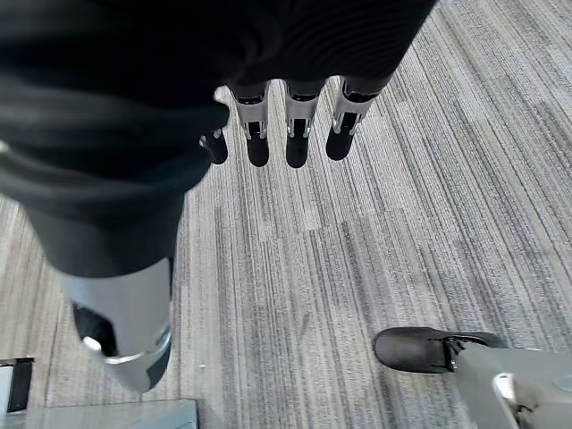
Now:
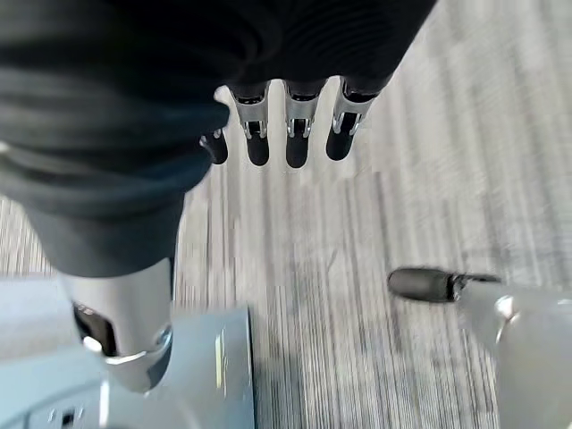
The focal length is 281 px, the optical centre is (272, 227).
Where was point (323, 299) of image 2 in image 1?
[295, 381]
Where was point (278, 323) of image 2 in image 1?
[239, 420]
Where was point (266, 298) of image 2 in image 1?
[223, 385]
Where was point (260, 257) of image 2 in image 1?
[215, 329]
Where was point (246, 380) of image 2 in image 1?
out of view
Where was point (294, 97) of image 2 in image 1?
on the gripper
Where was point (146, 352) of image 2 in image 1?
on the gripper
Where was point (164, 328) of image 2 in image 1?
on the gripper
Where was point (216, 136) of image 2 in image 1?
on the gripper
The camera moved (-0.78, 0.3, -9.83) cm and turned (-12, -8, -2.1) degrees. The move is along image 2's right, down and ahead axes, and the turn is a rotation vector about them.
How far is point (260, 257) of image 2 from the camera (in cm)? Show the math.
Same point in image 1: (215, 329)
Lens distortion: small
Without the rotation = (215, 329) rotated by (12, 8, 2.1) degrees = (255, 264)
Disparity in y = 264 - 257 = 7 px, too small to triangulate
Estimated depth ≈ 72.3 cm
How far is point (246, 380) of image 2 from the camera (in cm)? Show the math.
Same point in image 1: out of view, so can't triangulate
Estimated depth ≈ 63.3 cm
